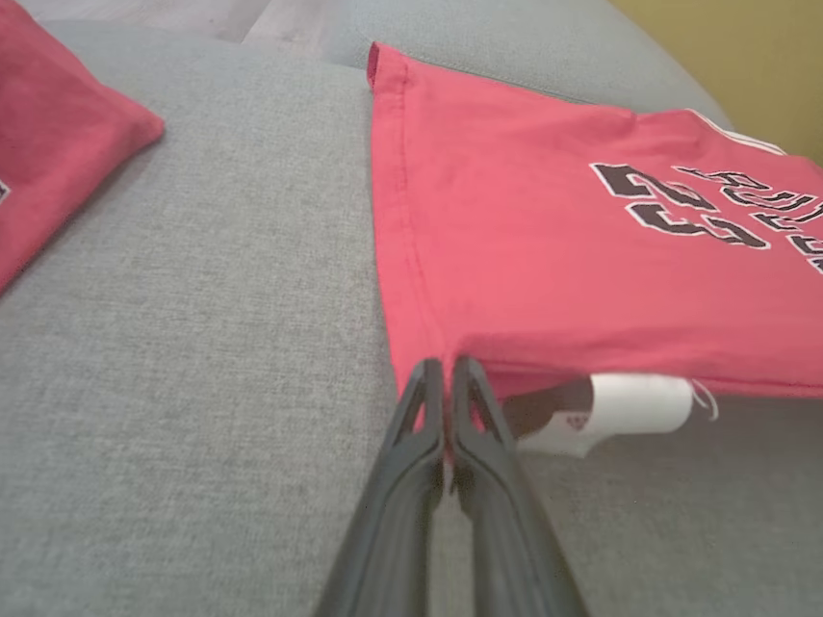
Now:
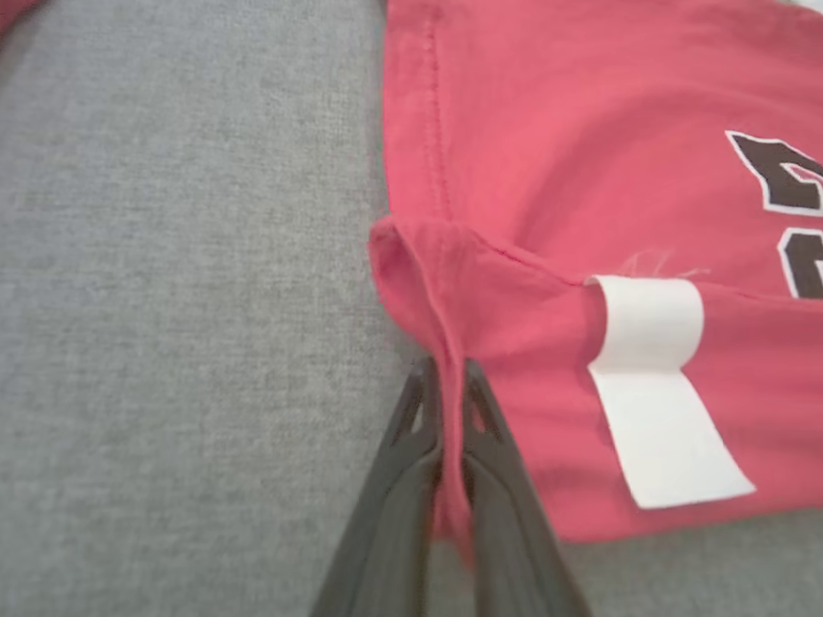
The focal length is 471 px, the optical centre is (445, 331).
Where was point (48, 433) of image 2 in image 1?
[124, 408]
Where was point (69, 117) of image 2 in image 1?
[168, 214]
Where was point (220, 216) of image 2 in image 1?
[263, 281]
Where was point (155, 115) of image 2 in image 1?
[226, 217]
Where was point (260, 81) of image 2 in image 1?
[300, 200]
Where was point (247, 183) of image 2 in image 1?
[285, 262]
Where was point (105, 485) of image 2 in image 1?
[158, 446]
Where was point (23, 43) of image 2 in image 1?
[141, 167]
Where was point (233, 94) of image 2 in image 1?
[281, 207]
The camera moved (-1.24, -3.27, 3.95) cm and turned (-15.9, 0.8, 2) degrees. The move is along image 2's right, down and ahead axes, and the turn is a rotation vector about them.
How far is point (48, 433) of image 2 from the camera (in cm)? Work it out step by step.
Match in image 1: (124, 408)
Lens distortion: too large to triangulate
Depth by eye ≈ 9.4 cm
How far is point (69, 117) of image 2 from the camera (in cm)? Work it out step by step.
Match in image 1: (168, 214)
Lens distortion: too large to triangulate
Depth by eye ≈ 12.4 cm
